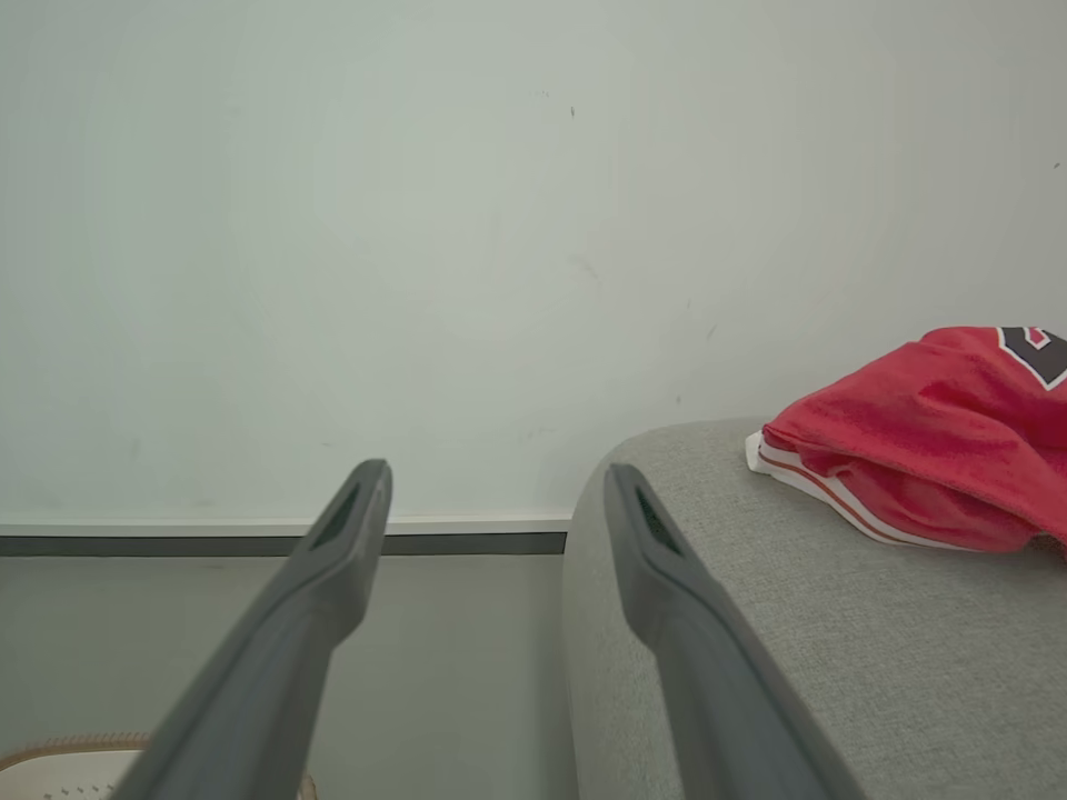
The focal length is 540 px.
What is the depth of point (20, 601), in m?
0.79
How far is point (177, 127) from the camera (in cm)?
58.0
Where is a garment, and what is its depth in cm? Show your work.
Pixel: (973, 446)
Endpoints: (964, 549), (1000, 328)
Size in pixels = √((1000 - 964)² + (549 - 328)²) = 224 px
True size ≈ 11.5 cm
Depth = focal length · true size / size in pixels = 540 · 11.5 / 224 = 27.7 cm
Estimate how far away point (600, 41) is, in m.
0.53
